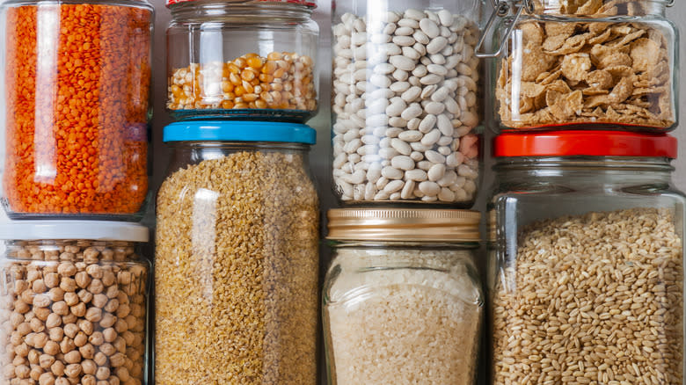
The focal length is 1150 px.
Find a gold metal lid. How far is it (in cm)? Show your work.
Location: (403, 224)
Opposite edges: (329, 224), (477, 226)
Span in the image = √((477 − 329)² + (226 − 224)²) = 148 px
True span ≈ 8.3 cm
Distance from the camera = focal length × true span ÷ span in the image = 1150 × 8.3 ÷ 148 = 64.5 cm
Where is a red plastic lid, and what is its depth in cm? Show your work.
Location: (585, 145)
Opposite edges: (493, 143), (676, 145)
Span in the image = √((676 − 493)² + (145 − 143)²) = 183 px
True span ≈ 10.1 cm
Distance from the camera = focal length × true span ÷ span in the image = 1150 × 10.1 ÷ 183 = 63.5 cm
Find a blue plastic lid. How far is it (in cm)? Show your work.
Location: (240, 131)
Opposite edges: (164, 129), (316, 133)
Span in the image = √((316 − 164)² + (133 − 129)²) = 152 px
True span ≈ 8.6 cm
Distance from the camera = focal length × true span ÷ span in the image = 1150 × 8.6 ÷ 152 = 65.1 cm
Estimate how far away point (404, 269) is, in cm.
64.4
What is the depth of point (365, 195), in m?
0.651
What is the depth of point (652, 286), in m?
0.624
